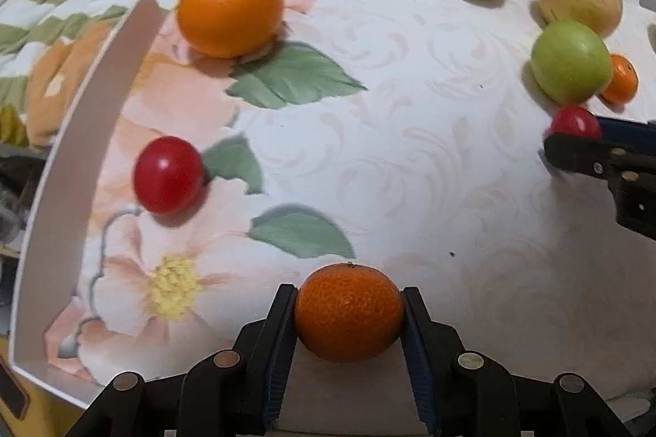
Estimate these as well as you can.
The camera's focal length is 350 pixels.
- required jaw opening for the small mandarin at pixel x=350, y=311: 3.4 centimeters
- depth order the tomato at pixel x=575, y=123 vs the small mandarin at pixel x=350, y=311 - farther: the tomato
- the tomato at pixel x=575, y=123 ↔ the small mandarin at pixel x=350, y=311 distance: 14.8 centimeters
